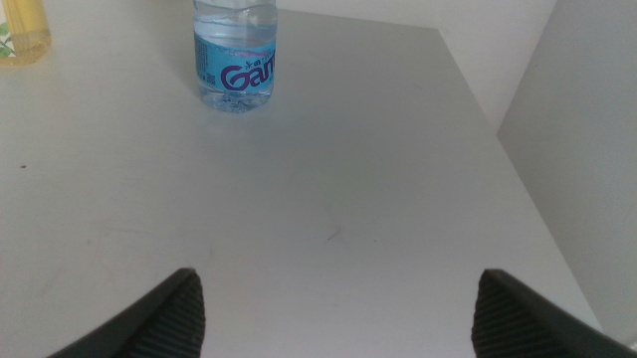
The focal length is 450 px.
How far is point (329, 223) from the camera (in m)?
0.301
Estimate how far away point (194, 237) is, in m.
0.278
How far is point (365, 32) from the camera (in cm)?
58.4
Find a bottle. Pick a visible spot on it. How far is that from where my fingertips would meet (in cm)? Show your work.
Where the fingertips would meet: at (339, 302), depth: about 11.9 cm
Bottle: at (235, 23), depth: about 34.2 cm
Forward = object depth - fingertip depth = 34.2 - 11.9 = 22.3 cm
Right of the fingertips: about -6.5 cm
Down from the fingertips: about -15.2 cm
Straight-line distance = sqrt(forward^2 + right^2 + down^2) = sqrt(22.3^2 + (-6.5)^2 + (-15.2)^2) = 27.8 cm
